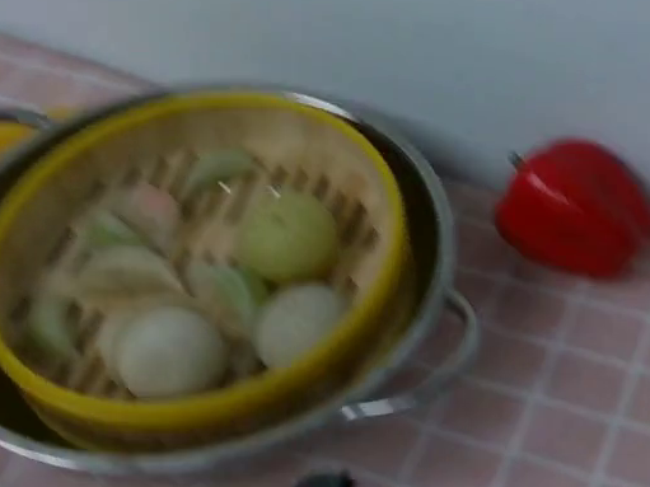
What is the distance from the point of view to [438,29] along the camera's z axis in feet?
2.213

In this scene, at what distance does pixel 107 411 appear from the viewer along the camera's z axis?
54.7 cm

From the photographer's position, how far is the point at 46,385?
1.830ft

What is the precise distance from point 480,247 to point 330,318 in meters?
0.169

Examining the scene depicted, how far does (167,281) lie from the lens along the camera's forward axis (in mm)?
580

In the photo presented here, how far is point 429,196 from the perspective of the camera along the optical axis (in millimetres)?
636

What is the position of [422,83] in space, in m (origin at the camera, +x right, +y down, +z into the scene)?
(0.060, -0.099, 0.713)

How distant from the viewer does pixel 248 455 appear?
0.543 m

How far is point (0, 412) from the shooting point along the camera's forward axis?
575 millimetres

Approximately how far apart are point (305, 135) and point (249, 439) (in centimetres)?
18.1

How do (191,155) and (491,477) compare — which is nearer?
(491,477)

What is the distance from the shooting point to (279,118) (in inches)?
25.52

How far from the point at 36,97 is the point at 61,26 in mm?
65

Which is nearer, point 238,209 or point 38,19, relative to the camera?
point 238,209

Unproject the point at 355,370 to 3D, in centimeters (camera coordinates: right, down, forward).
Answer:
(1.5, 6.3, 57.3)

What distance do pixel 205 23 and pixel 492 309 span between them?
0.272 meters

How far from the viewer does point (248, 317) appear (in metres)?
0.568

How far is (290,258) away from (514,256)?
172 millimetres

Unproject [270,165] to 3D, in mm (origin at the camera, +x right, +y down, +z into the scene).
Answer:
(-29, -43, 646)

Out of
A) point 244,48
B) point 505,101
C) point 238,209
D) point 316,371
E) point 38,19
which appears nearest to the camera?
point 316,371

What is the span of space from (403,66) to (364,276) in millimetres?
172

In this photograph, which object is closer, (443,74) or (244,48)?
(443,74)

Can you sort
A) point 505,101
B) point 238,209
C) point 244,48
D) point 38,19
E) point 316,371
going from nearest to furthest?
point 316,371 < point 238,209 < point 505,101 < point 244,48 < point 38,19
